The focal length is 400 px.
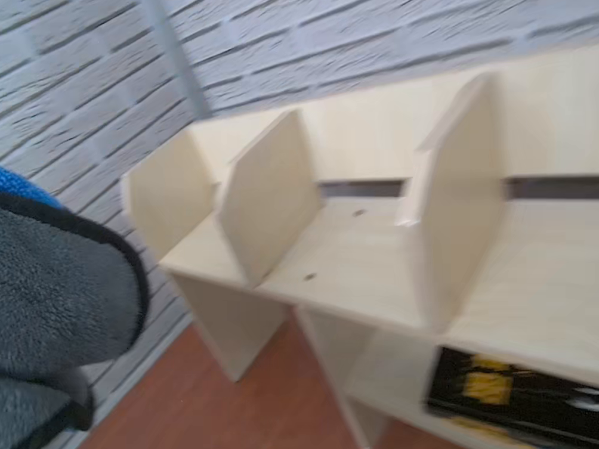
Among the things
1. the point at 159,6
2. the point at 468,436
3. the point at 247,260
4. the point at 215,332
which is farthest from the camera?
the point at 159,6

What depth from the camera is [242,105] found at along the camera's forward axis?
79.7 cm

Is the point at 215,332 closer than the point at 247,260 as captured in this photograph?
No

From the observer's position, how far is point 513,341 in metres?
0.255

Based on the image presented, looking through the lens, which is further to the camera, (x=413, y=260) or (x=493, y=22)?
(x=493, y=22)

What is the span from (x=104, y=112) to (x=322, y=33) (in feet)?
1.422

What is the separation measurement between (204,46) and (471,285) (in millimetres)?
656

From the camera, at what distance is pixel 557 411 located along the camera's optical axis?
0.305m

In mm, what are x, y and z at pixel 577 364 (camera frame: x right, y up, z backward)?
(154, -74, -231)

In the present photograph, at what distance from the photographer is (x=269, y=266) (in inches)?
16.49

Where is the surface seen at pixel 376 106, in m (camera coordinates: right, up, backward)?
(0.065, 0.094, -0.375)

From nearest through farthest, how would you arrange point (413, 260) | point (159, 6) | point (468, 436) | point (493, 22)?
1. point (413, 260)
2. point (468, 436)
3. point (493, 22)
4. point (159, 6)

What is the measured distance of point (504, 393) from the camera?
1.085 ft

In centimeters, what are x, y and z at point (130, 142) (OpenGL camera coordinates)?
(-34.7, 15.2, -81.4)

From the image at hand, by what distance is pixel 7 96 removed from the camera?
0.648m

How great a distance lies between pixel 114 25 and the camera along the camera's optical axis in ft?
2.562

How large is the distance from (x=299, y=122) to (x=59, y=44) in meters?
0.535

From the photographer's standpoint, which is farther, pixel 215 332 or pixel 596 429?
pixel 215 332

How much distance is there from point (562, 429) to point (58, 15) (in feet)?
2.865

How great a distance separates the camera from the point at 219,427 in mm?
601

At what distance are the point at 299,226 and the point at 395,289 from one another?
5.72 inches

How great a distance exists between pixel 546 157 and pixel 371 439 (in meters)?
0.351

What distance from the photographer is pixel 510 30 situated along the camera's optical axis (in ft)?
1.738
